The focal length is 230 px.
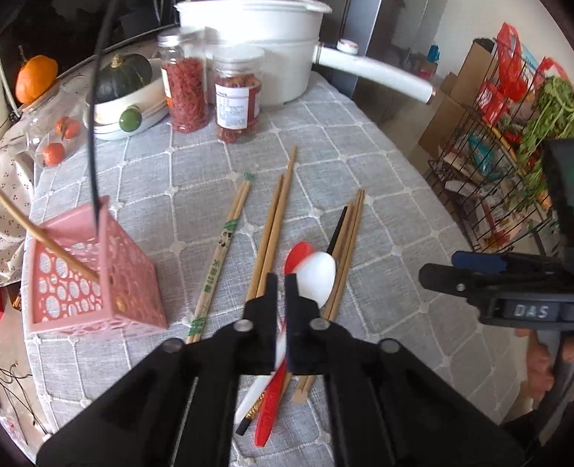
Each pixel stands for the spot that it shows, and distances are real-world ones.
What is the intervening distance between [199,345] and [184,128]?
0.294m

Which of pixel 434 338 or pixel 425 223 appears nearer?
pixel 434 338

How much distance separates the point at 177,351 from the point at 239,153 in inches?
9.73

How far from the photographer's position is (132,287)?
12.3 centimetres

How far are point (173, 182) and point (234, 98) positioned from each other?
0.117 metres

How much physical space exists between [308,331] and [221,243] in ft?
0.461

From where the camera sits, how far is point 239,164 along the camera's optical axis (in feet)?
0.850

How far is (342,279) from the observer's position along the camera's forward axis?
20.4 centimetres

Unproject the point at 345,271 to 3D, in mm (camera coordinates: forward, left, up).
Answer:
(209, -55, -36)

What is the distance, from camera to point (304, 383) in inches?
6.20

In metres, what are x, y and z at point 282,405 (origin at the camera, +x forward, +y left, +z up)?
(0.148, 0.002, -0.141)

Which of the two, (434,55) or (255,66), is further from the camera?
(434,55)

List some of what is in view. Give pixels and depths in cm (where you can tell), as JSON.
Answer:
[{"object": "white spoon", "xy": [315, 273]}, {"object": "pink holder", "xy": [92, 272], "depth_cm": 11.9}]

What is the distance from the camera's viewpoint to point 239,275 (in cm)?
20.0

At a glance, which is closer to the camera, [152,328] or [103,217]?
[103,217]

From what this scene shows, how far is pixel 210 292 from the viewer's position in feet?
0.600

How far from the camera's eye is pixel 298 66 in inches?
10.55

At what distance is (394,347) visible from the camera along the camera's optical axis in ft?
0.223
